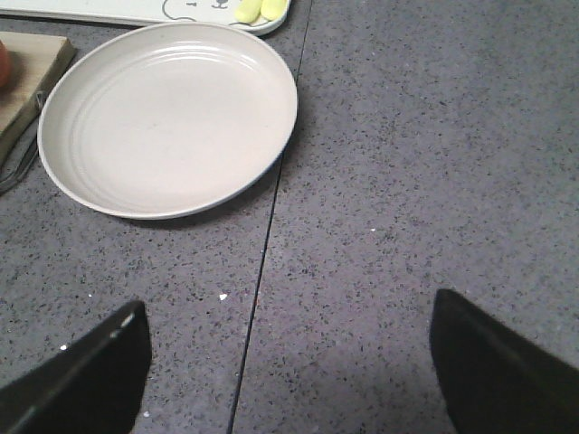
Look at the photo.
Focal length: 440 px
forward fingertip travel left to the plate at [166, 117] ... 0.270 m.
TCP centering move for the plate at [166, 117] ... 0.100 m to the left / 0.012 m up.
